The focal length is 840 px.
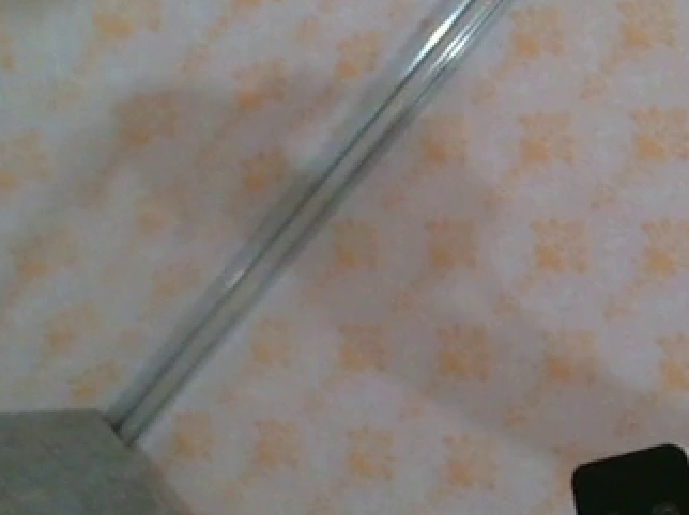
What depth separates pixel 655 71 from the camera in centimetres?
66.9

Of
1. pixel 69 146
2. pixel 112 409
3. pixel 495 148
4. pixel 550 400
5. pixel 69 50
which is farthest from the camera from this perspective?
pixel 112 409

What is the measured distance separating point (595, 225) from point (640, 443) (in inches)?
7.11

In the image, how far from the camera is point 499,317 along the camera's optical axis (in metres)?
0.70

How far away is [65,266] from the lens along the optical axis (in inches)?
25.96

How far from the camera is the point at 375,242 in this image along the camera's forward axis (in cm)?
76.6

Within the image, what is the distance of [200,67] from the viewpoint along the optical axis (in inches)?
23.83

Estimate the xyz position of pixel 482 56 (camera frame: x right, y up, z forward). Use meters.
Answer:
(0.122, 0.176, 0.740)

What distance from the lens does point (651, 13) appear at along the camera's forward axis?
2.219ft

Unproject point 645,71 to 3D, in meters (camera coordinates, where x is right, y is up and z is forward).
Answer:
(0.246, 0.153, 0.673)

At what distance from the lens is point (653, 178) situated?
65.9 cm

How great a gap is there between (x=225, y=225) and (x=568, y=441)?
345mm

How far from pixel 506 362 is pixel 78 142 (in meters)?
0.37

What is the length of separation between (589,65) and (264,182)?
294 mm

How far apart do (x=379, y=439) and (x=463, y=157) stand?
25.9 cm

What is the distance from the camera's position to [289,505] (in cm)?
77.3

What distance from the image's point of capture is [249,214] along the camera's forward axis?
2.513 feet

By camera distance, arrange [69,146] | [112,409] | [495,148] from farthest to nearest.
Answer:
[112,409], [495,148], [69,146]

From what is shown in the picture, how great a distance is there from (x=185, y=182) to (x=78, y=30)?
17.7 cm

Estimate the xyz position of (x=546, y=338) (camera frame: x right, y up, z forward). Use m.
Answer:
(0.168, -0.067, 0.683)

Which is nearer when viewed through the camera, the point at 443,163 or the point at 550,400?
the point at 550,400

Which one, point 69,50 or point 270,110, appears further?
point 270,110

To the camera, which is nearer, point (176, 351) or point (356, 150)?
point (356, 150)
